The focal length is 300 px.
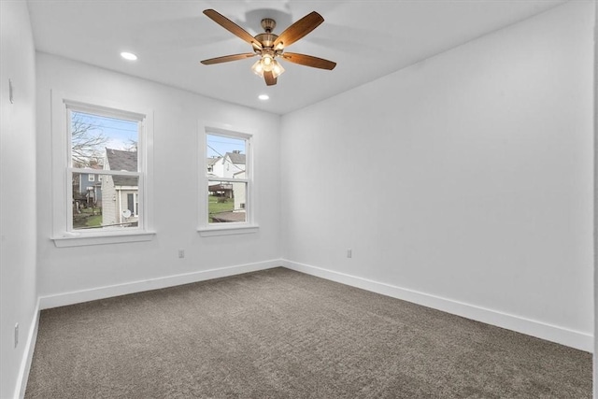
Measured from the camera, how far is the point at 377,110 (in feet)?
12.6

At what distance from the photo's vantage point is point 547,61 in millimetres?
2516

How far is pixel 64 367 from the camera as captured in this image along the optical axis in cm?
211

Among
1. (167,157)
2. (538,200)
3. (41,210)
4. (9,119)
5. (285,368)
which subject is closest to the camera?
(9,119)

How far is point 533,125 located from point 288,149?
3.43 metres

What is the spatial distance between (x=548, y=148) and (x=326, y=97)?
2.81 meters

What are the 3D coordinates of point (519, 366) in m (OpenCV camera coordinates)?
(1.53, 1.16, 2.11)

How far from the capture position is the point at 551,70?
2492 mm

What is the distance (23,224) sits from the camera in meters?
2.09

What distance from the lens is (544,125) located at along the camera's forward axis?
253cm

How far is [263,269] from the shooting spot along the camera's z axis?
5039mm

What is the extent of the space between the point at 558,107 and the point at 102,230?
4.75 meters

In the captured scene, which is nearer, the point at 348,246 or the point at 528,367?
the point at 528,367

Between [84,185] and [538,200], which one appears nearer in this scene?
[538,200]

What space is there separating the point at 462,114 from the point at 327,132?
1.93 m

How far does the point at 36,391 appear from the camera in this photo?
1.84m

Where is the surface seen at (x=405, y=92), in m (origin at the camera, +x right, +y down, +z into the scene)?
(1.24, -1.24, 3.54)

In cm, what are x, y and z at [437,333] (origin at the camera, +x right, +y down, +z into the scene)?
(120, 116, 263)

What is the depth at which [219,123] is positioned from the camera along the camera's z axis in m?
4.59

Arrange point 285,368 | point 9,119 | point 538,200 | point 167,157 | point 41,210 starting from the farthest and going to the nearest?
point 167,157
point 41,210
point 538,200
point 285,368
point 9,119

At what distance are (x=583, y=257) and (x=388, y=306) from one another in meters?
1.72

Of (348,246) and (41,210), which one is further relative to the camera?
(348,246)

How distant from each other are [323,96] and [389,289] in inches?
110
